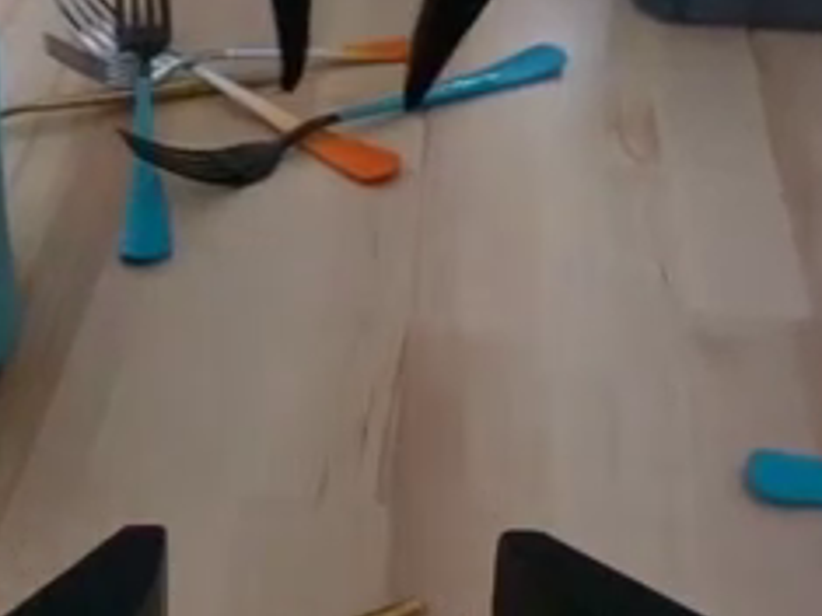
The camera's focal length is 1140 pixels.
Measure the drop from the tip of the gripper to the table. approximately 17.0 cm
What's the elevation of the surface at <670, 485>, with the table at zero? approximately 0.0 cm
